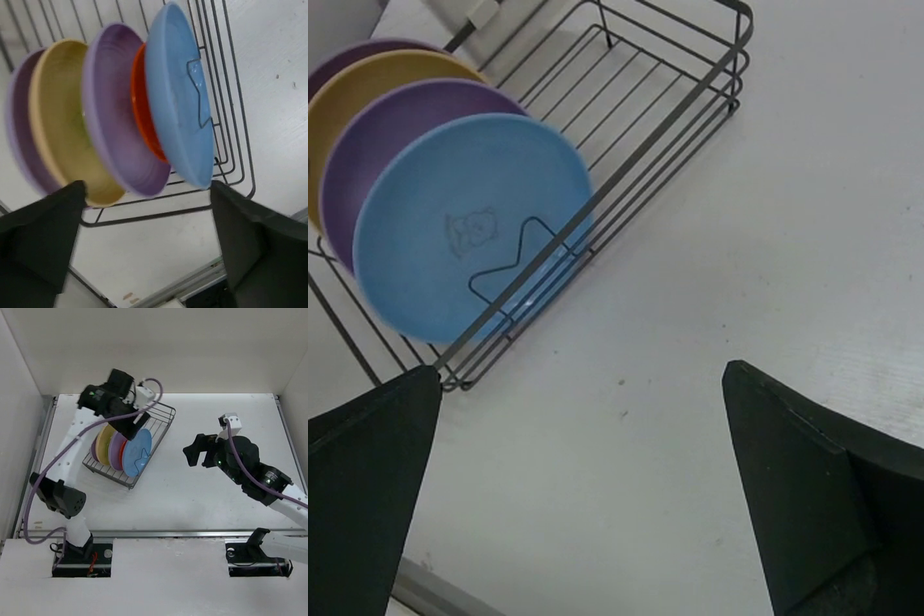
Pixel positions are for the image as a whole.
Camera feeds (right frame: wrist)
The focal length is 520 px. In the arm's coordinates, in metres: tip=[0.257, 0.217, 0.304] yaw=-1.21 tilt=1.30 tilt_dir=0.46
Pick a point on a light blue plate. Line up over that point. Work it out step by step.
Light blue plate: at (474, 225)
Where the gripper would land: (717, 470)
Gap right in the image: about -0.153 m
Gap up in the image: about 0.176 m
Image right, in the arm's axes = (cos(yaw), sin(yaw)) = (cos(-1.21), sin(-1.21)) = (0.353, -0.936)
Image up, in the arm's axes = (-sin(yaw), cos(yaw)) = (0.936, 0.353)
Move = gap right * image right + gap up * image up = -0.153 * (0.353, -0.936) + 0.176 * (0.936, 0.353) = (0.111, 0.205) m
New position = tip + move = (0.257, 0.217) + (0.111, 0.205) = (0.368, 0.422) m
Length of the move = sqrt(0.111^2 + 0.205^2) = 0.233 m
Already lined up (within 0.02 m)? 0.233 >= 0.02, so no
